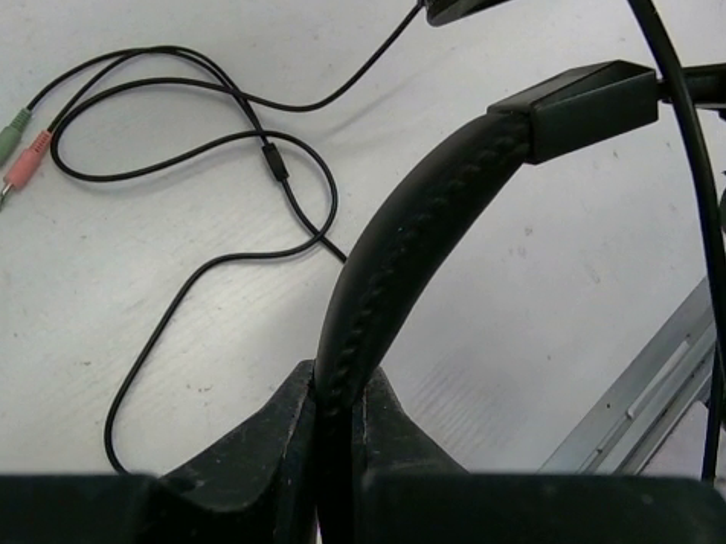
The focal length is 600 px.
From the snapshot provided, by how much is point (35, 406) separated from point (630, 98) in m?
0.274

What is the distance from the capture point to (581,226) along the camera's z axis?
397 millimetres

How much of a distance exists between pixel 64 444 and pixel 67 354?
42 mm

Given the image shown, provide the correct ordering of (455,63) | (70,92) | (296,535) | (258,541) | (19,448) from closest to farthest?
(258,541) → (296,535) → (19,448) → (70,92) → (455,63)

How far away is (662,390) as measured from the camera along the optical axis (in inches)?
14.85

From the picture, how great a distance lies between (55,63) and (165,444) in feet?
0.691

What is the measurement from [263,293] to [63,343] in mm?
100

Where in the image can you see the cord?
[192,92]

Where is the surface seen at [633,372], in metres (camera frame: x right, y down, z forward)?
(0.172, 0.064, 0.375)

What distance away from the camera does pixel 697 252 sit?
1.377 feet

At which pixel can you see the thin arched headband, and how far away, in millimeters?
(414, 221), 110 millimeters

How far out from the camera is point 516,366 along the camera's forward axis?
352 mm

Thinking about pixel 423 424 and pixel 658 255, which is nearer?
pixel 423 424

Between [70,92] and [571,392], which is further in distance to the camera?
[571,392]

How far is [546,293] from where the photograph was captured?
37.3cm

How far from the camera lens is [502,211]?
38.2 cm

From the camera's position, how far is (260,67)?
14.25 inches

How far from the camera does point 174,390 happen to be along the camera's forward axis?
0.958 ft

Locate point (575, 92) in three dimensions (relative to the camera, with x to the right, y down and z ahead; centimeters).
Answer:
(3.8, -3.2, 10.9)
